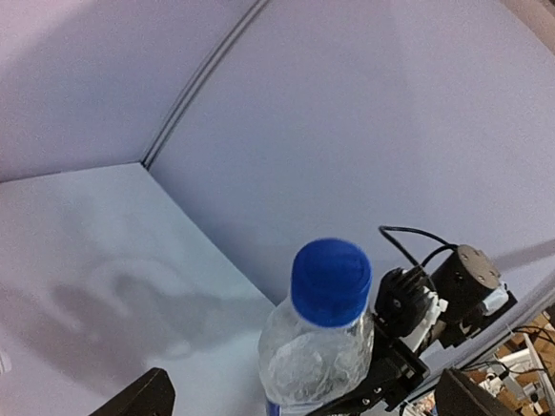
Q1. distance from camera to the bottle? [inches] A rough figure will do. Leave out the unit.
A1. 5

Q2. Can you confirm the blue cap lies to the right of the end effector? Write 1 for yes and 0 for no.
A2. 1

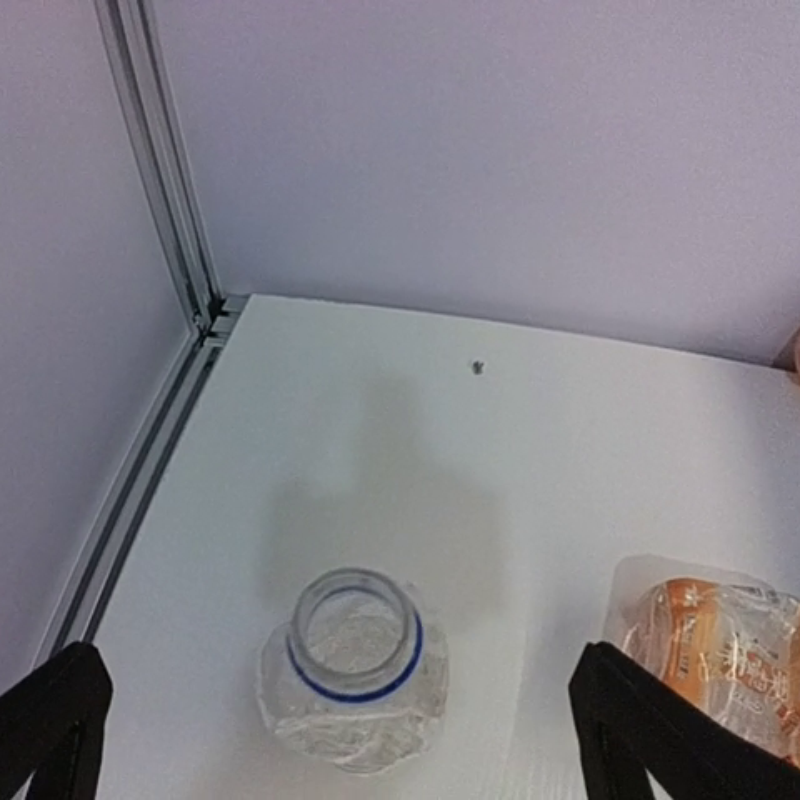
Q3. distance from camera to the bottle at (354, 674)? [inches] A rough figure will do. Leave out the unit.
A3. 4

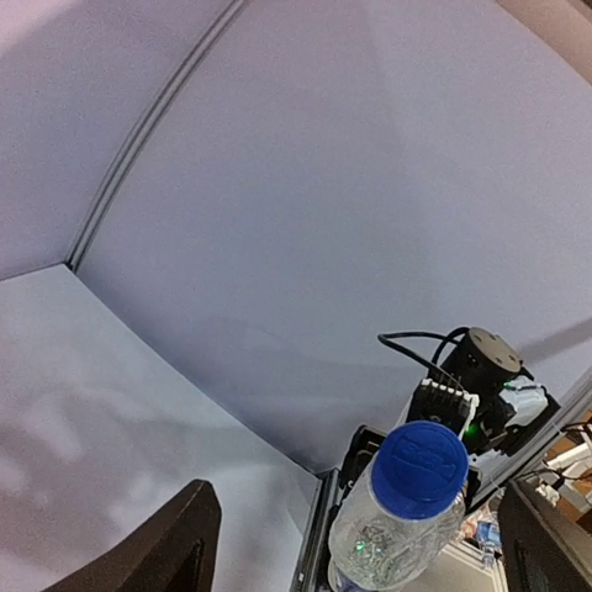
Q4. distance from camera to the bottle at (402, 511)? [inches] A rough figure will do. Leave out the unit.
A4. 5

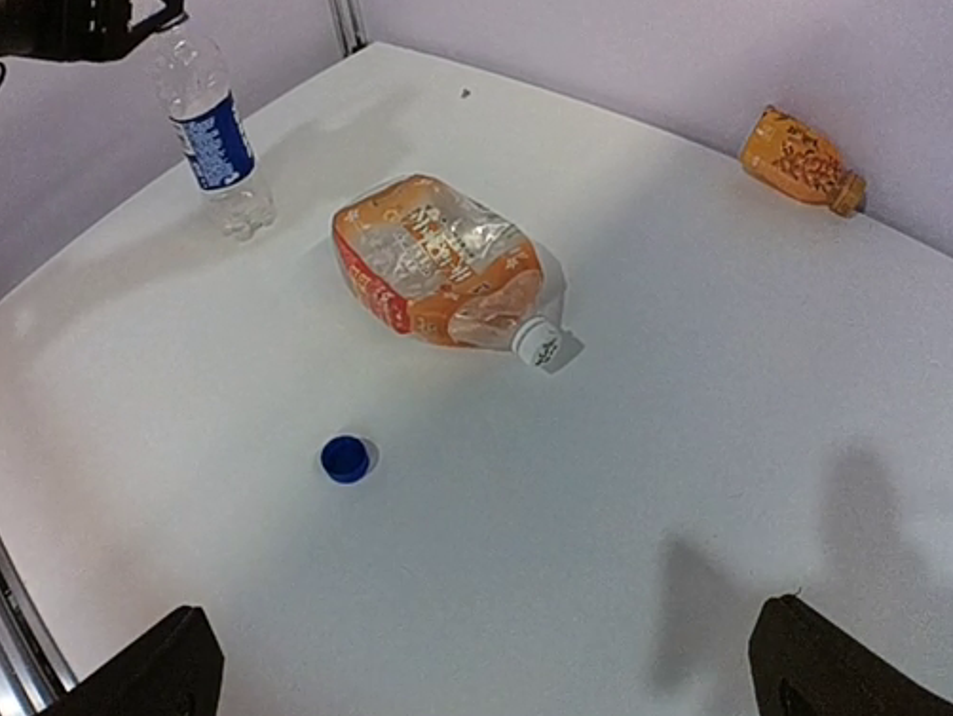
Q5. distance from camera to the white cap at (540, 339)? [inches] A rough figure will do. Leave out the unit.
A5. 17

